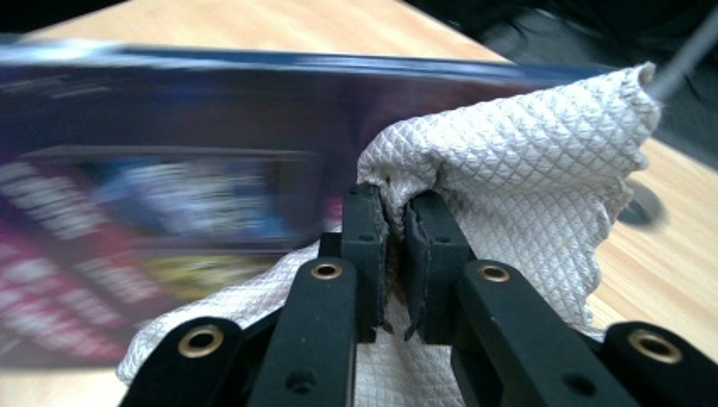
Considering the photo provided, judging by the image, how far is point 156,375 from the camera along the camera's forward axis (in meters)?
0.051

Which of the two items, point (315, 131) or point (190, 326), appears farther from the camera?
point (315, 131)

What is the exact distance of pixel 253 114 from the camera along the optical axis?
0.306 feet

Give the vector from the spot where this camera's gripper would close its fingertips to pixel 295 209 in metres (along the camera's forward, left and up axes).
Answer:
(0.016, 0.031, 0.004)

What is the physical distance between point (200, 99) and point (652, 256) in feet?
1.027

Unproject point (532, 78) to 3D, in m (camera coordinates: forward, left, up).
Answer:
(0.093, -0.044, 0.032)

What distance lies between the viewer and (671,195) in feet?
0.971

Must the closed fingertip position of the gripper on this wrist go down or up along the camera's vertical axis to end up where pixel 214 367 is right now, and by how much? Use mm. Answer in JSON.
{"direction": "down", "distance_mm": 17}

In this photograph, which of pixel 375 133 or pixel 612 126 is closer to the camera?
pixel 612 126

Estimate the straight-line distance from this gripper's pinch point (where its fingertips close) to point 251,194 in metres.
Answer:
0.046

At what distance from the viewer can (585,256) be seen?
0.095m

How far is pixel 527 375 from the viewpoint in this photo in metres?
0.049

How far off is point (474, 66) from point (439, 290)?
0.056 meters

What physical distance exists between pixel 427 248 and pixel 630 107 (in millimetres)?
50

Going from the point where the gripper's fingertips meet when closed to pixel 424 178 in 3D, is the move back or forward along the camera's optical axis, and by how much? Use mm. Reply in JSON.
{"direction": "back", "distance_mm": 20}

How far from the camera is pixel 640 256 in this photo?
0.866 feet

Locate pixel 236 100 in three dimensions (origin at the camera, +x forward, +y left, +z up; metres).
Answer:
(0.090, 0.030, 0.025)

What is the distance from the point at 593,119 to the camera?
0.248ft

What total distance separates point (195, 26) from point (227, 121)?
40.2 cm

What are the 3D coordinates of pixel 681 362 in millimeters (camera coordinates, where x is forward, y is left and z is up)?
(54, -47, -23)

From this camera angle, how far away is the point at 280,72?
0.282ft

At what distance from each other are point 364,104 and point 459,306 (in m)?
0.053

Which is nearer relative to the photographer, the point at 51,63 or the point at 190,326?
the point at 190,326

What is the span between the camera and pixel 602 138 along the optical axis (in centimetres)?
7.6

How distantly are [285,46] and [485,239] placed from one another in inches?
14.53
